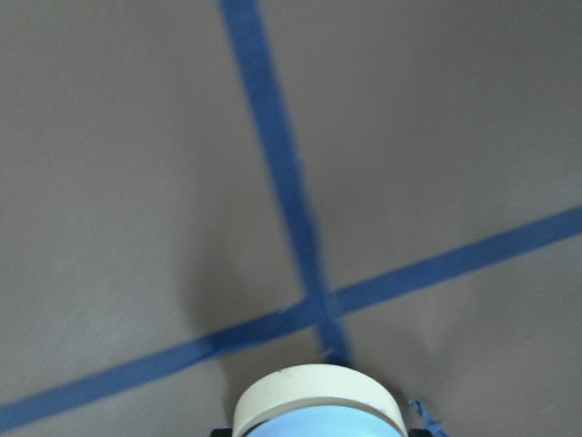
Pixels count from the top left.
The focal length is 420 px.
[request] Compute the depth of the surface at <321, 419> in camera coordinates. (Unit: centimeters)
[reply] Approx. 12.7 centimeters
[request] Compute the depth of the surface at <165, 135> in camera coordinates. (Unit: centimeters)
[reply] Approx. 13.7 centimeters
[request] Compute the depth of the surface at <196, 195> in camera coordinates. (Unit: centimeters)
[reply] Approx. 14.3 centimeters
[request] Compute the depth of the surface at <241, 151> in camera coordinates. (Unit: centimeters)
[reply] Approx. 14.0 centimeters
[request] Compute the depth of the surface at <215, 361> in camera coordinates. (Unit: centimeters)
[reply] Approx. 16.1 centimeters
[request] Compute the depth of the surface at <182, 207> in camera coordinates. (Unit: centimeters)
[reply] Approx. 14.5 centimeters
